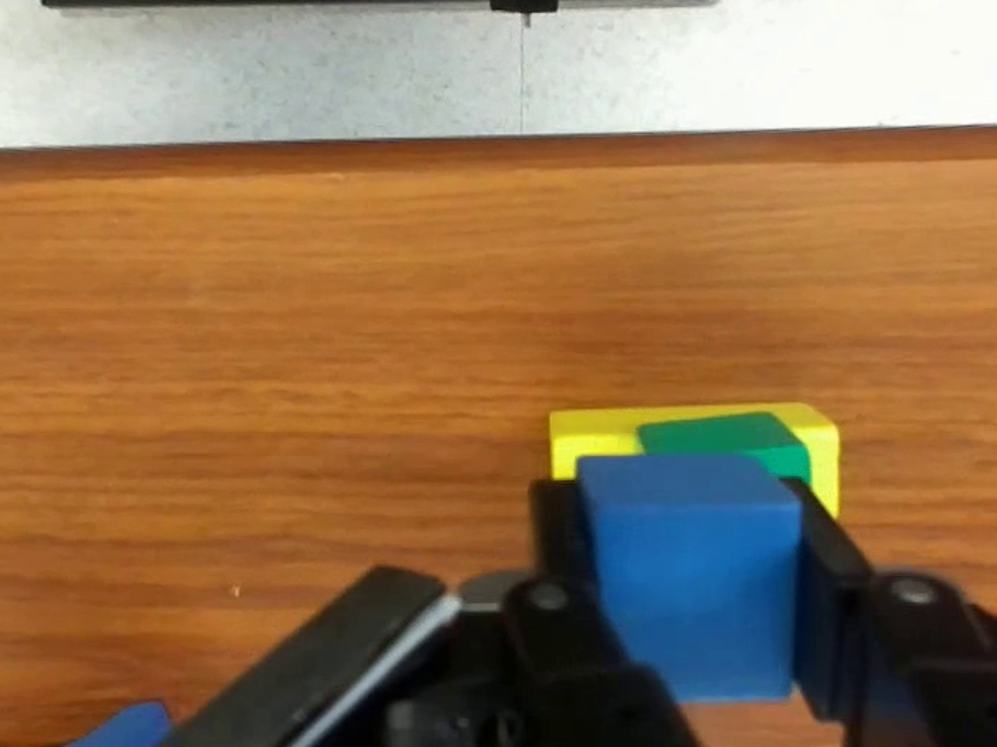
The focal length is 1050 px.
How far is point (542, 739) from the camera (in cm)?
10.2
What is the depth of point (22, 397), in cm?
25.6
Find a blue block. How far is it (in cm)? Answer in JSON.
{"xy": [692, 513], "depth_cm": 15.2}
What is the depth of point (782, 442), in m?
0.200
